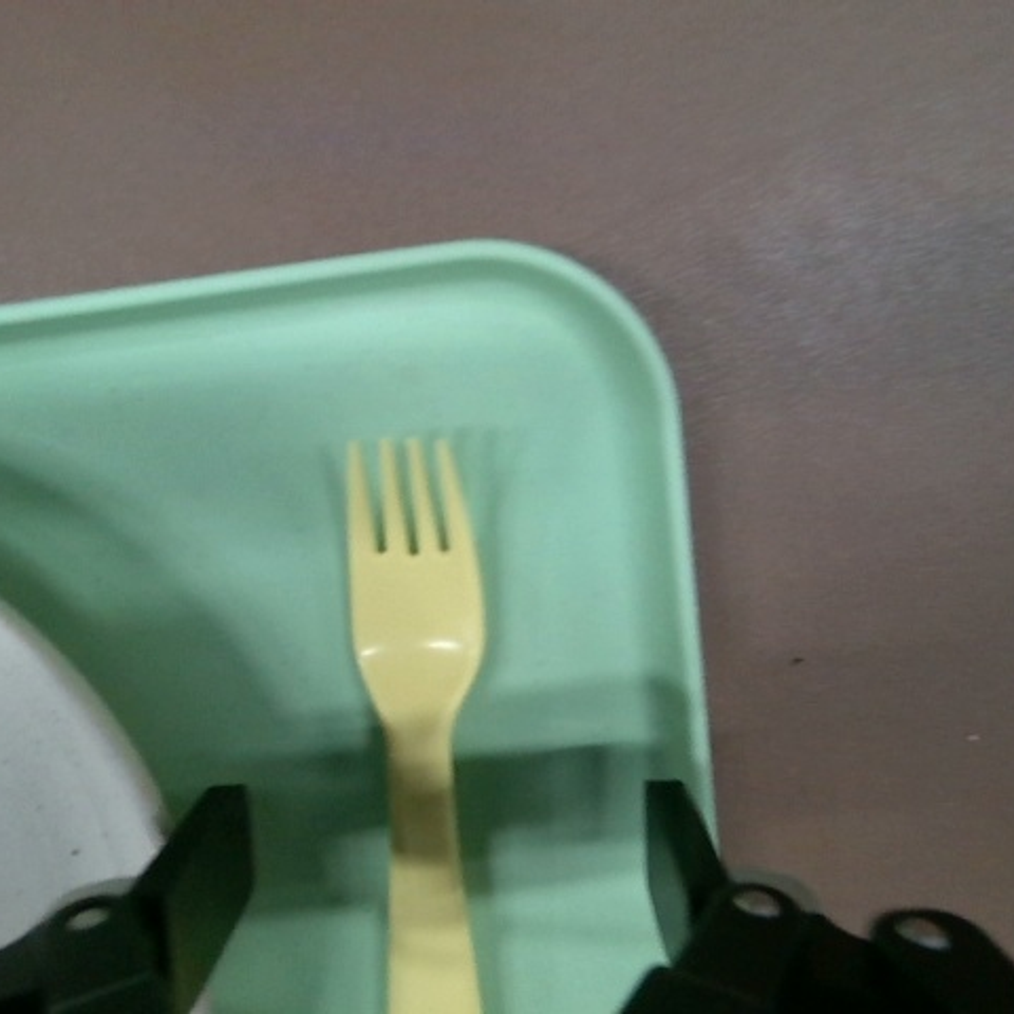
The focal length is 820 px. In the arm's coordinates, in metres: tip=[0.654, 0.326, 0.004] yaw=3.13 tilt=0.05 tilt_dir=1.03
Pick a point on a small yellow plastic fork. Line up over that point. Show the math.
Small yellow plastic fork: at (410, 634)
Going straight down, the gripper lands at: (447, 808)
Gap right in the image ≈ -0.005 m
Gap up in the image ≈ 0.038 m
Image right, in the arm's axes = (cos(yaw), sin(yaw)) = (cos(3.13), sin(3.13)) = (-1.000, 0.012)
Image up, in the arm's axes = (-sin(yaw), cos(yaw)) = (-0.012, -1.000)
Move = gap right × image right + gap up × image up = -0.005 × (-1.000, 0.012) + 0.038 × (-0.012, -1.000) = (0.005, -0.038) m
Target = tip + move = (0.654, 0.326) + (0.005, -0.038) = (0.659, 0.288) m
Length of the move = √(0.005² + (-0.038)²) = 0.038 m
Lined up before the move (within 0.02 m)? 0.038 ≥ 0.02, so no
